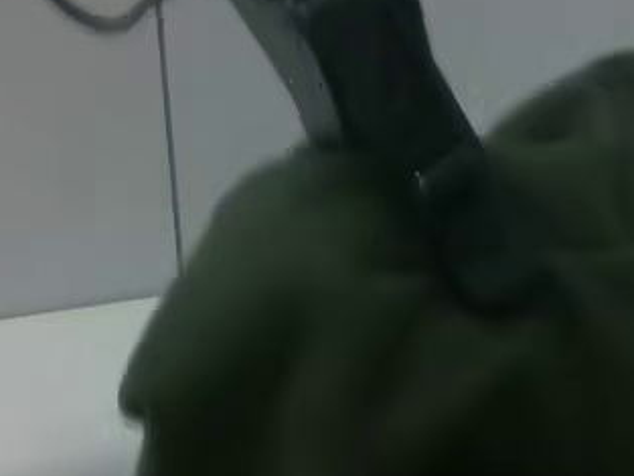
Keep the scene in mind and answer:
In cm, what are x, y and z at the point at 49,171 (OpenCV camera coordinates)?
(-15.8, -3.9, 73.8)

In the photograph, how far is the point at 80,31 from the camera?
728mm

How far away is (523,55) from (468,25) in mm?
50

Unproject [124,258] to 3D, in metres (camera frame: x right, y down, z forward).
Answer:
(-0.119, 0.013, 0.768)

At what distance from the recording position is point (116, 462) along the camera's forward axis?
53.8cm

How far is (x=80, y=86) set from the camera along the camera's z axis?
2.411 feet

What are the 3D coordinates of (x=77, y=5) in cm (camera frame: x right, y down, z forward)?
(-13.7, -13.3, 72.4)

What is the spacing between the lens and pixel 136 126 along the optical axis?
0.753 m

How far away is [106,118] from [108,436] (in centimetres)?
24.4

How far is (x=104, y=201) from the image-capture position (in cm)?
75.6

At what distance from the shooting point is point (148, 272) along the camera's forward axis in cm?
77.6

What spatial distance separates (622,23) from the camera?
0.877m

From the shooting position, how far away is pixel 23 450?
1.817ft

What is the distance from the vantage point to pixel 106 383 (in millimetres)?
632
